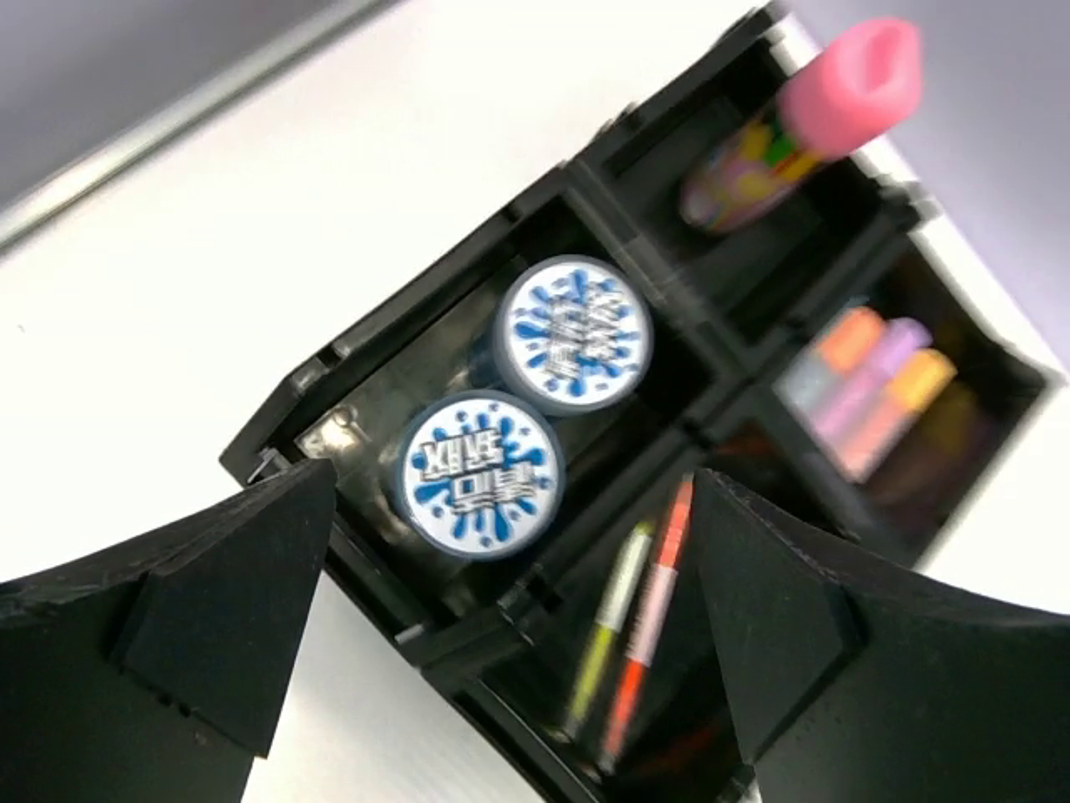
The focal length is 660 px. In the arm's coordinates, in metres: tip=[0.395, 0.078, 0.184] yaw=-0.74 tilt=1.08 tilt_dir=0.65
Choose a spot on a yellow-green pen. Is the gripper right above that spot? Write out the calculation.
Yellow-green pen: at (626, 576)
Going straight down, the gripper lands at: (435, 493)
Offset right in the image ~ 0.105 m
Offset up in the image ~ -0.037 m
Image right, in the arm's axes = (cos(yaw), sin(yaw)) = (cos(-0.74), sin(-0.74)) = (0.738, -0.674)
Image up, in the arm's axes = (-sin(yaw), cos(yaw)) = (0.674, 0.738)
Move = offset right * image right + offset up * image up = 0.105 * (0.738, -0.674) + (-0.037) * (0.674, 0.738) = (0.053, -0.098) m
Target = tip + move = (0.395, 0.078) + (0.053, -0.098) = (0.448, -0.020) m
Length of the move = sqrt(0.053**2 + (-0.098)**2) = 0.111 m
Lined up (within 0.02 m)? 0.111 >= 0.02, so no
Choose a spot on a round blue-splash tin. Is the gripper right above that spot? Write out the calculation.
Round blue-splash tin: at (480, 460)
Going straight down, the gripper lands at: (435, 493)
Offset right in the image ~ 0.015 m
Offset up in the image ~ 0.013 m
Image right, in the arm's axes = (cos(yaw), sin(yaw)) = (cos(-0.74), sin(-0.74)) = (0.738, -0.674)
Image up, in the arm's axes = (-sin(yaw), cos(yaw)) = (0.674, 0.738)
Move = offset right * image right + offset up * image up = 0.015 * (0.738, -0.674) + 0.013 * (0.674, 0.738) = (0.020, -0.001) m
Target = tip + move = (0.395, 0.078) + (0.020, -0.001) = (0.415, 0.077) m
Length of the move = sqrt(0.020**2 + (-0.001)**2) = 0.02002 m
Lined up (within 0.02 m)? 0.02002 >= 0.02, so no
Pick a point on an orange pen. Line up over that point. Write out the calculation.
Orange pen: at (927, 375)
Going straight down, the gripper lands at: (435, 493)
Offset right in the image ~ 0.292 m
Offset up in the image ~ 0.074 m
Image right, in the arm's axes = (cos(yaw), sin(yaw)) = (cos(-0.74), sin(-0.74)) = (0.738, -0.674)
Image up, in the arm's axes = (-sin(yaw), cos(yaw)) = (0.674, 0.738)
Move = offset right * image right + offset up * image up = 0.292 * (0.738, -0.674) + 0.074 * (0.674, 0.738) = (0.265, -0.142) m
Target = tip + move = (0.395, 0.078) + (0.265, -0.142) = (0.660, -0.064) m
Length of the move = sqrt(0.265**2 + (-0.142)**2) = 0.301 m
Already lined up (within 0.02 m)? 0.301 >= 0.02, so no
